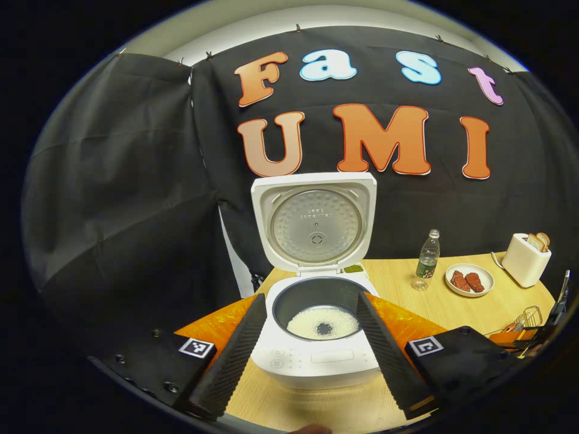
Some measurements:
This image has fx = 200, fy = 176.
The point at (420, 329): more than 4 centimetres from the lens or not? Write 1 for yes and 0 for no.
1

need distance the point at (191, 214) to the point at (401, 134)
97.2 centimetres

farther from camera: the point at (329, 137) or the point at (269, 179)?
The point at (329, 137)

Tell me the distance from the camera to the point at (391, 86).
49.6 centimetres

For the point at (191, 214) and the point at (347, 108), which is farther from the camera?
The point at (191, 214)

